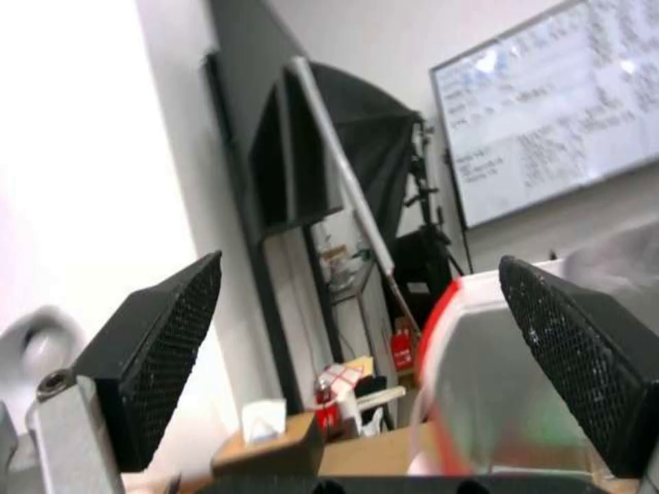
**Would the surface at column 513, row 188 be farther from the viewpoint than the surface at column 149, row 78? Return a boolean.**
True

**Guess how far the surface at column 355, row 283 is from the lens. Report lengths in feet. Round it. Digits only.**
6

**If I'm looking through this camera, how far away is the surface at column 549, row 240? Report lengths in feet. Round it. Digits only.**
8

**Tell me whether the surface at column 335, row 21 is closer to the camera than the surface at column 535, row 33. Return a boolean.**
False

